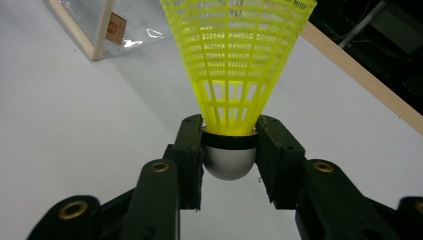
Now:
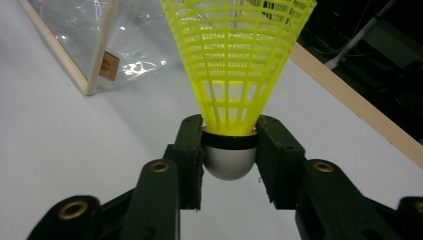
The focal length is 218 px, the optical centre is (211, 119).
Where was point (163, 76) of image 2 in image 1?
[169, 44]
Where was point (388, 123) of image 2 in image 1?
[397, 100]
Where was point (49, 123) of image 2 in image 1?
[56, 86]
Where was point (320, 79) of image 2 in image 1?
[329, 55]
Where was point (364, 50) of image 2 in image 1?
[370, 36]
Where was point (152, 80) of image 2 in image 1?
[159, 48]
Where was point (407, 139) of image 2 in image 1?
[415, 116]
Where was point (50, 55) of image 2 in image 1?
[54, 20]
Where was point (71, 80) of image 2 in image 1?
[77, 45]
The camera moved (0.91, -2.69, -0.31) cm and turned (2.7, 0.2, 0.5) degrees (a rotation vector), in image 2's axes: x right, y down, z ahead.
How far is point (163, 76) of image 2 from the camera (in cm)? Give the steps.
Match in image 1: (169, 44)
Lens distortion: small
With the camera's turn undone = (169, 44) rotated by (-2.7, -0.2, -0.5) degrees = (168, 56)
Shift in y = 56 − 76 = -20 px
Pixels from centre = 56 − 119 = -63 px
Depth = (focal length × move down − pixels from centre × move ahead) / shift = (218 × (-2.69) − (-63) × (-0.31)) / (-20) = (-586.42 − 19.53) / (-20) = -605.95 / (-20) = 30.3 cm
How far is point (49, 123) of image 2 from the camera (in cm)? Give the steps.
Match in image 1: (56, 86)
Lens distortion: small
With the camera's turn undone = (56, 86) rotated by (-2.7, -0.2, -0.5) degrees = (56, 98)
Shift in y = 98 − 123 = -25 px
Pixels from centre = 98 − 119 = -21 px
Depth = (focal length × move down − pixels from centre × move ahead) / shift = (218 × (-2.69) − (-21) × (-0.31)) / (-25) = (-586.42 − 6.51) / (-25) = -592.93 / (-25) = 23.7 cm
